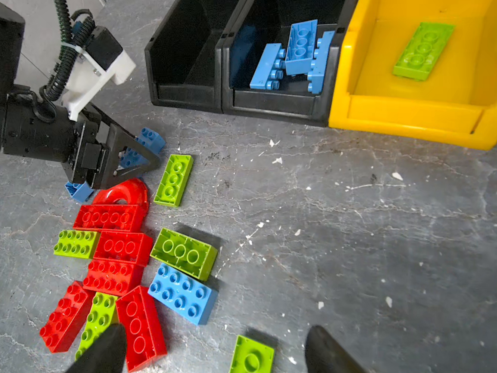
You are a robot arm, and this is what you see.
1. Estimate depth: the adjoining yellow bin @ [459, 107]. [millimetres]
194 millimetres
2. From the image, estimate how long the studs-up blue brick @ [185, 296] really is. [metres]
0.066 metres
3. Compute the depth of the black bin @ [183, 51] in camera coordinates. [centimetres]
38.2 centimetres
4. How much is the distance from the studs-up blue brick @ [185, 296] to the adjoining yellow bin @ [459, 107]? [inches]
10.7 inches
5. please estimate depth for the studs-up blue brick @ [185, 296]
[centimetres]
23.8 centimetres
